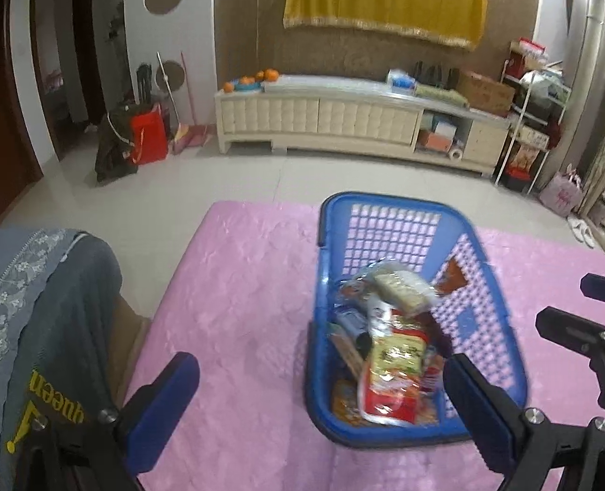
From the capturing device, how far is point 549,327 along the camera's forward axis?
4.02 inches

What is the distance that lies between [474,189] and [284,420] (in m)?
1.609

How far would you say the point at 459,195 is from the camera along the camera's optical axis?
1341 mm

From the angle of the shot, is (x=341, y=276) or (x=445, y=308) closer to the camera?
(x=445, y=308)

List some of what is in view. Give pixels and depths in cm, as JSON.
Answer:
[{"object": "cracker pack", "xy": [401, 283], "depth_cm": 30.4}, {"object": "pink mat", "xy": [240, 330], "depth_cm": 33.1}]

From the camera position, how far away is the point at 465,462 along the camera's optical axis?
202mm

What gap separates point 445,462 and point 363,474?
9.0cm

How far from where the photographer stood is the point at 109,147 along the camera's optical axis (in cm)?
132.1

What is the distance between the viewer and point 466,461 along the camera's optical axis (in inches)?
7.97

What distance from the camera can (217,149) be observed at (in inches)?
64.64

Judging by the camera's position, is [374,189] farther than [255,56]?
No

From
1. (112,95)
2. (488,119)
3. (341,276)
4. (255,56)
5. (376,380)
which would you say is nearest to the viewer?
(376,380)

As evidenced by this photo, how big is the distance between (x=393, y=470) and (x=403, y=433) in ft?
0.422

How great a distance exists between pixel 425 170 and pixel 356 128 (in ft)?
1.498

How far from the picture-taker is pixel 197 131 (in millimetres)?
1768

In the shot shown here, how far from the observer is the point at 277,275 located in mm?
395

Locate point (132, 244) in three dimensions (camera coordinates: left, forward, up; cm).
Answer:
(72.8, 107.7, 1.7)

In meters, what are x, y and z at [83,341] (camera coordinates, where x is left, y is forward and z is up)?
(0.420, 0.405, -0.168)
